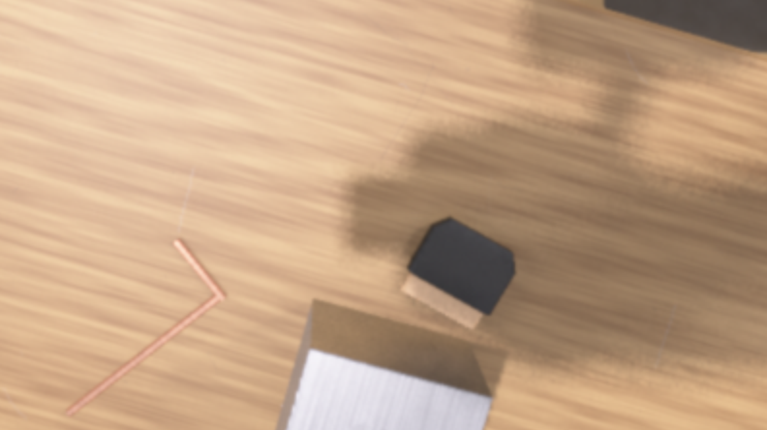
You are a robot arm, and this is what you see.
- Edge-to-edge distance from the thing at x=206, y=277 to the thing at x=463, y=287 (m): 0.066 m
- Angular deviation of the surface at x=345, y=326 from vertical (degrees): 0 degrees
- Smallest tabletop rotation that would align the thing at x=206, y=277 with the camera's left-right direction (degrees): 38 degrees
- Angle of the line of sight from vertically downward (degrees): 11 degrees
